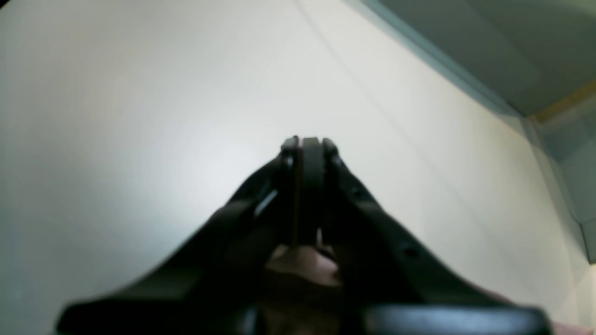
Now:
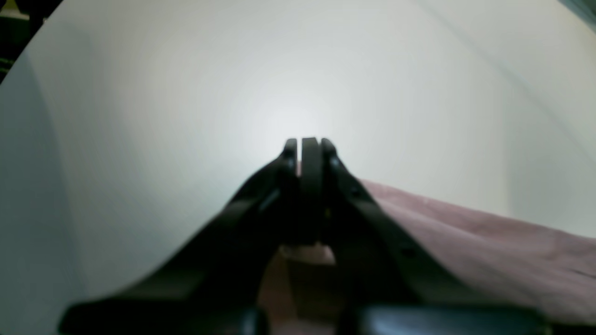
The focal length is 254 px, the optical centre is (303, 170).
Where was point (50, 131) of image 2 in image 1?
out of view
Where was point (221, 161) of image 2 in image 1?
[135, 221]
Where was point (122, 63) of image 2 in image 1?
[19, 81]
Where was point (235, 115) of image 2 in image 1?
[164, 165]
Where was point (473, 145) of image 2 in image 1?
[401, 218]
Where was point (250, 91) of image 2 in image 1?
[187, 140]
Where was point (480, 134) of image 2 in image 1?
[407, 207]
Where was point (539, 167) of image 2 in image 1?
[452, 241]
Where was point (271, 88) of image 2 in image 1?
[212, 140]
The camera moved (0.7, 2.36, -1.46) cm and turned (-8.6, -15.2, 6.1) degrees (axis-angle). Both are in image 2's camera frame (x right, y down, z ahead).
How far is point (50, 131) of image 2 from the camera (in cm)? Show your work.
In image 1: out of view, so can't triangulate
Estimated depth ≈ 19.2 cm
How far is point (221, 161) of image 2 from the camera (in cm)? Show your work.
In image 1: (135, 221)
Lens distortion: small
Corrected for the turn = (135, 221) rotated by (8.6, 15.2, -6.1) degrees = (225, 190)
Parallax in y = 190 - 161 = 29 px
Pixels from centre = 190 - 170 = 20 px
Depth = (focal length * move down - pixels from centre * move ahead) / parallax = (254 * 2.36 - 20 * (-1.46)) / 29 = (599.44 - (-29.2)) / 29 = 628.64 / 29 = 21.7 cm
